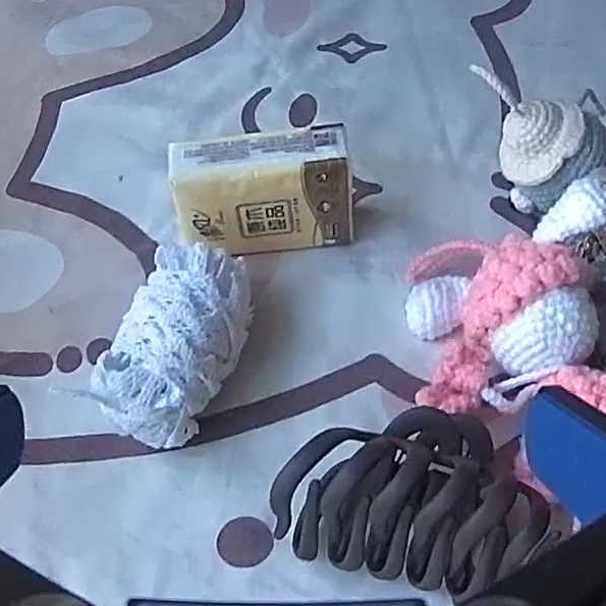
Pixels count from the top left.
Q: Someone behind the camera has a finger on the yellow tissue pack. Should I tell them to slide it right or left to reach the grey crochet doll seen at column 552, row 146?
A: Right
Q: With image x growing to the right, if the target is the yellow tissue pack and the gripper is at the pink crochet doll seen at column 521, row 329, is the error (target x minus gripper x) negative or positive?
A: Negative
